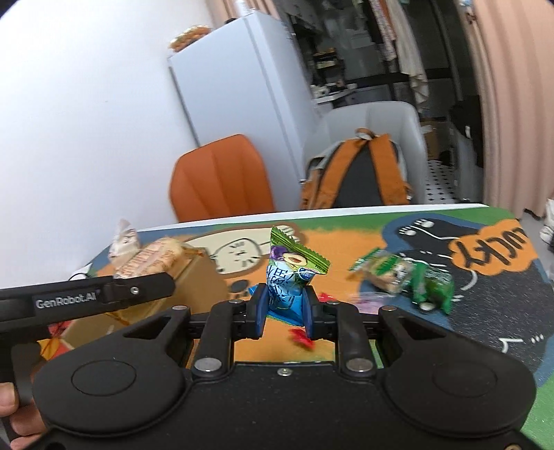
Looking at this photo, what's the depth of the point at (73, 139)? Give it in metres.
approximately 0.682 metres
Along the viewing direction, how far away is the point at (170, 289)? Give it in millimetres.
approximately 150 millimetres
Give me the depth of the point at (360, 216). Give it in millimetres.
approximately 471 millimetres
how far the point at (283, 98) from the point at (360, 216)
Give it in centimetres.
approximately 76.0 centimetres
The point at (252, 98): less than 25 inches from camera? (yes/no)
no
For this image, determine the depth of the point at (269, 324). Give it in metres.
approximately 0.308 metres
